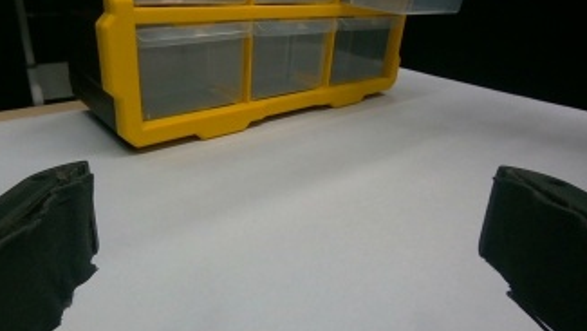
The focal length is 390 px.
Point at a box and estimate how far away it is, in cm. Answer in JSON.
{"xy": [289, 40], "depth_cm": 41.6}
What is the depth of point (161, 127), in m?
0.35
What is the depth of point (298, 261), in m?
0.23
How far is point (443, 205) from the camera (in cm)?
29.5
